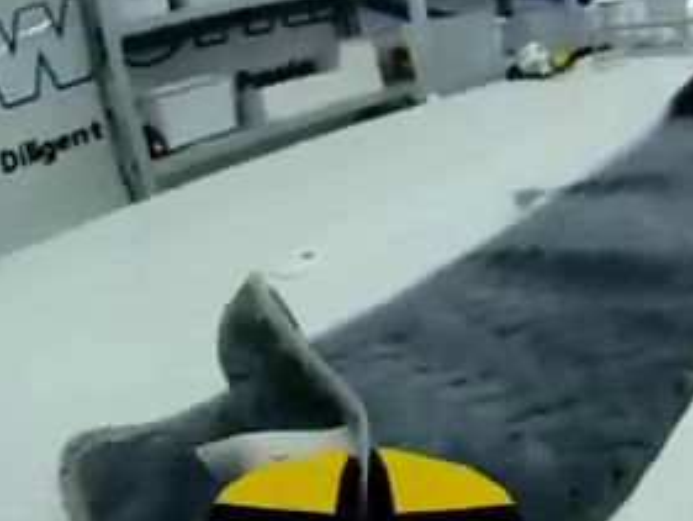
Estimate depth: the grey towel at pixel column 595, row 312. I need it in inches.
9 in
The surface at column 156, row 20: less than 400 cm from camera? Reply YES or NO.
YES
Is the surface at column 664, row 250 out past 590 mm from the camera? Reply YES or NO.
NO
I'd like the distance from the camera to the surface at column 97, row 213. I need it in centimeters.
236 cm
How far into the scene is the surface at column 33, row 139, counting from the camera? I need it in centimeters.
211 cm
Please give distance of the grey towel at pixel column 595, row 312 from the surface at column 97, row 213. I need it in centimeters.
253 cm
